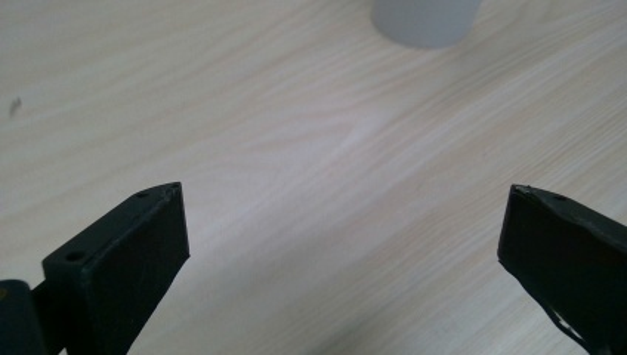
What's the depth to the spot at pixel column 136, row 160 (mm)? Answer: 199 mm.
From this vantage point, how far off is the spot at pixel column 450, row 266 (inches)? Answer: 6.5 in.
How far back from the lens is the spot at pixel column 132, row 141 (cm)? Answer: 20.7 cm.
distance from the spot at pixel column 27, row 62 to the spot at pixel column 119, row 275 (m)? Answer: 0.282 m.
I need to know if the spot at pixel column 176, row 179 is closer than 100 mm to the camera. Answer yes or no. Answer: No.
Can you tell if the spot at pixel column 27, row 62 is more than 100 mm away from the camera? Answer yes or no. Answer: Yes.
